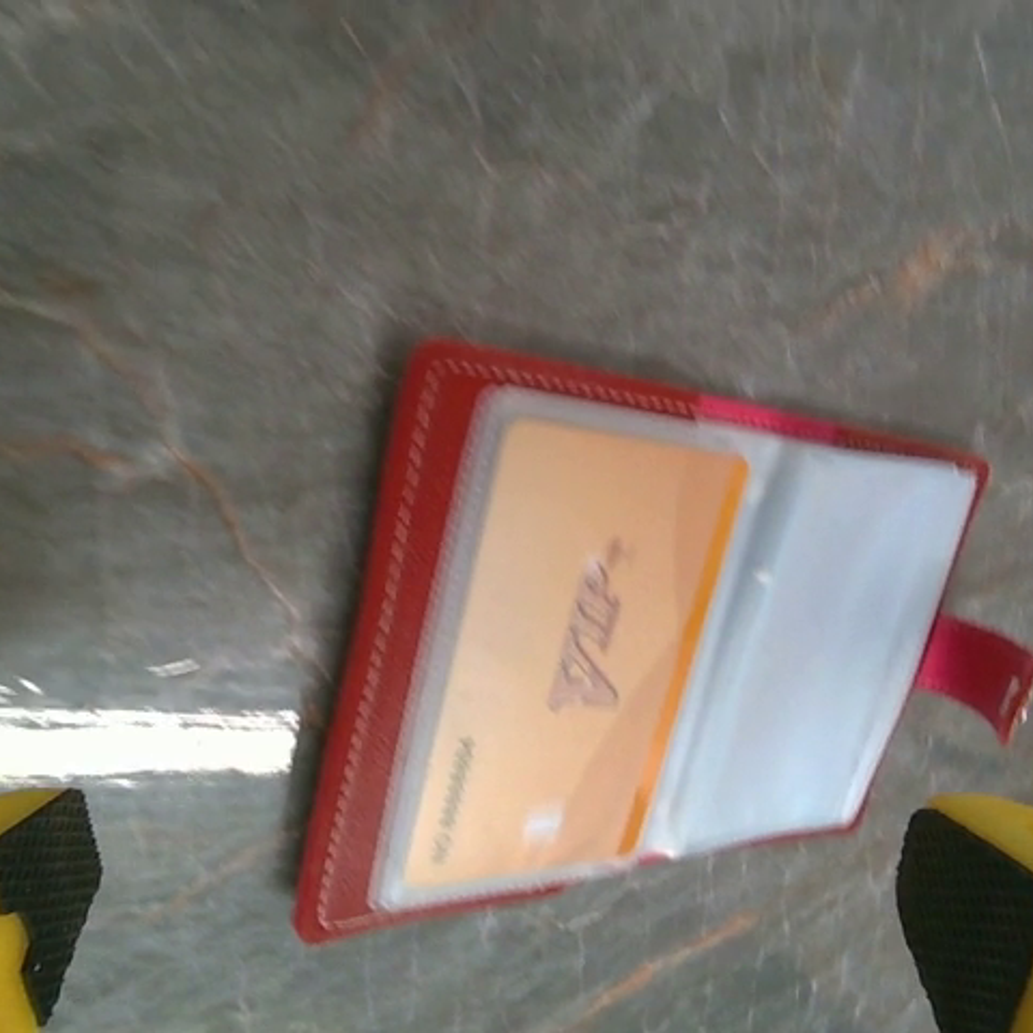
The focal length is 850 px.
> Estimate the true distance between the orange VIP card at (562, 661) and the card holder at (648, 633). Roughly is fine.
Roughly 19 mm.
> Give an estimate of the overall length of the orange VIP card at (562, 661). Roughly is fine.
Roughly 86 mm.
